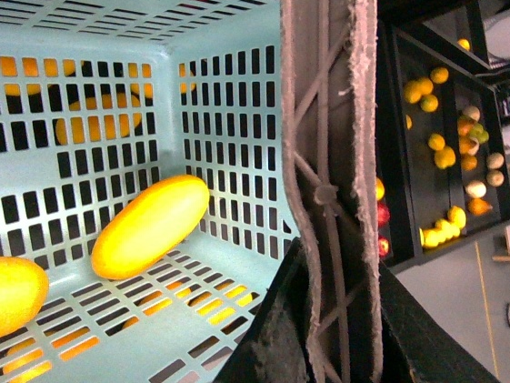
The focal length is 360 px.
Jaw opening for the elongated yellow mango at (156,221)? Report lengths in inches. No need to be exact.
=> roughly 2 in
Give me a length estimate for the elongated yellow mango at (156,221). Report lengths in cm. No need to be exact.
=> roughly 12 cm
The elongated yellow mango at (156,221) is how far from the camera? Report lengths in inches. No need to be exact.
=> roughly 12 in
